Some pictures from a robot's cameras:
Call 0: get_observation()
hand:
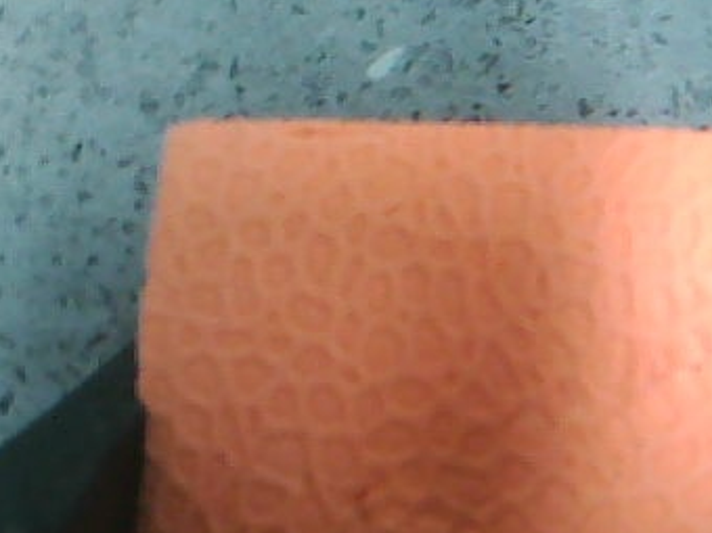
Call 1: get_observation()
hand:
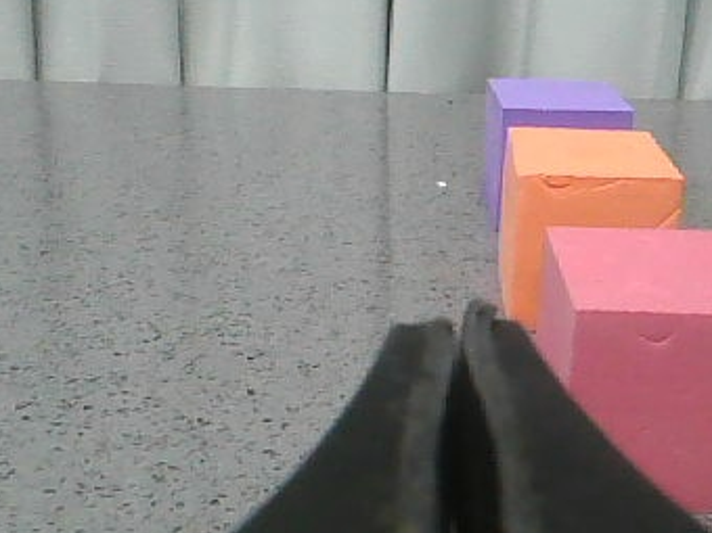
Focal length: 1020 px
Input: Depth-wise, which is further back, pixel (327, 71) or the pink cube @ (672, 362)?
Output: pixel (327, 71)
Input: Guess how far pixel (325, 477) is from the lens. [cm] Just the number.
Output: 8.6
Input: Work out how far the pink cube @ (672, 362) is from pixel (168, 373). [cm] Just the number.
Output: 17.0
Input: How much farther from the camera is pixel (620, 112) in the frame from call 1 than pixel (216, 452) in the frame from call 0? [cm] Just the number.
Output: 35.5
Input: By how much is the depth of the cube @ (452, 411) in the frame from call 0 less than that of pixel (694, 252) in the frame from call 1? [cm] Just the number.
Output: 20.6
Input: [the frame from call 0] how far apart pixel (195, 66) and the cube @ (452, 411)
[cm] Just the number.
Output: 9.9
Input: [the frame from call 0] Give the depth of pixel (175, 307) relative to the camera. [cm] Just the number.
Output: 9.8
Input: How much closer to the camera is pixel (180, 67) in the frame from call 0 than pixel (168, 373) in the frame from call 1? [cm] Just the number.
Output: 18.4
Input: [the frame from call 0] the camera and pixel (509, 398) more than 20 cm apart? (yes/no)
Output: No
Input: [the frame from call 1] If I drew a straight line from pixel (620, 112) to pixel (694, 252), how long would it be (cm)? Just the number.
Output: 16.7
